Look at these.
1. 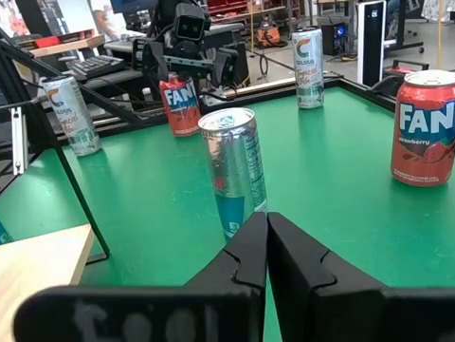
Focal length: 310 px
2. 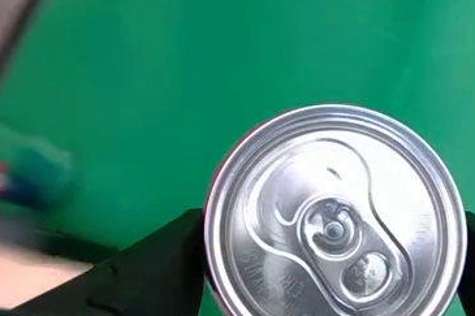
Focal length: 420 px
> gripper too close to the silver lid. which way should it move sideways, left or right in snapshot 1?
left
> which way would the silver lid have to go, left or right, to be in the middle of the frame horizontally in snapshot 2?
left
